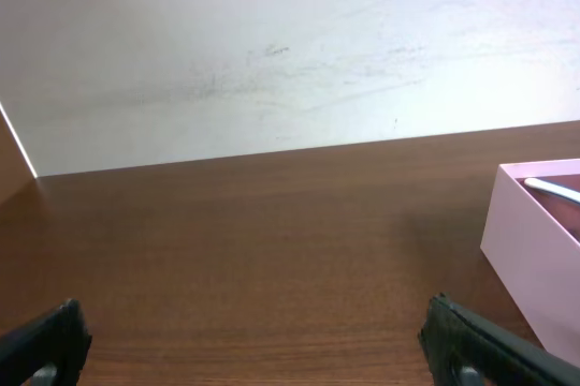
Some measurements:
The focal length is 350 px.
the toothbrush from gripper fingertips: 32.3cm
